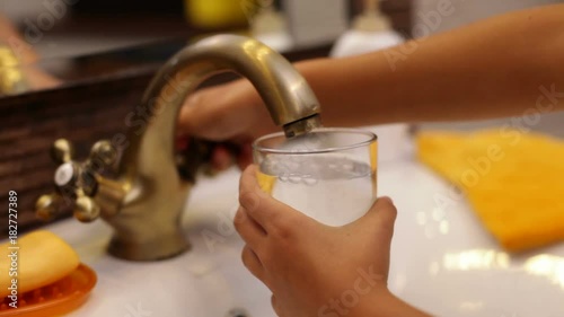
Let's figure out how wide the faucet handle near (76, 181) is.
5.9 centimeters
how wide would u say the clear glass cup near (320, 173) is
7.1 centimeters
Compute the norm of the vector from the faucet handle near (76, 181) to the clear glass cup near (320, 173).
15.8 centimeters
